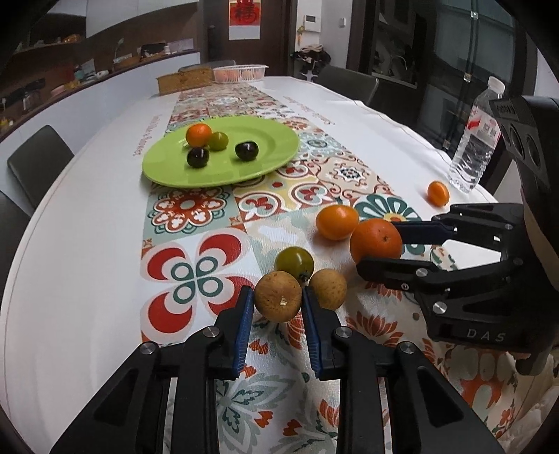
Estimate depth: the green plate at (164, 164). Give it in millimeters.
240 mm
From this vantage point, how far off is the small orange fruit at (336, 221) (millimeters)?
163 mm
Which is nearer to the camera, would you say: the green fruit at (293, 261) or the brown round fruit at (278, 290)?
the brown round fruit
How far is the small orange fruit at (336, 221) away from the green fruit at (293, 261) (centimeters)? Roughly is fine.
5 cm
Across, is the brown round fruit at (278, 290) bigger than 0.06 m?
nope
